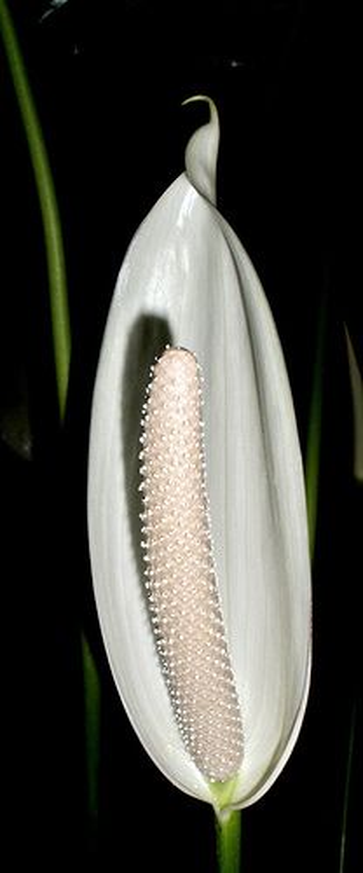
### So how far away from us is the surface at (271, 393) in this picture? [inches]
8.3 inches

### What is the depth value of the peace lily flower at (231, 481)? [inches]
9.0 inches

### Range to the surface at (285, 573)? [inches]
8.5 inches

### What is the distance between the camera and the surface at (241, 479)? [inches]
8.9 inches

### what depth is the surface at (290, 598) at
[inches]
8.5 inches

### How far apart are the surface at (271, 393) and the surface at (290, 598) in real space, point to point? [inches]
1.2 inches

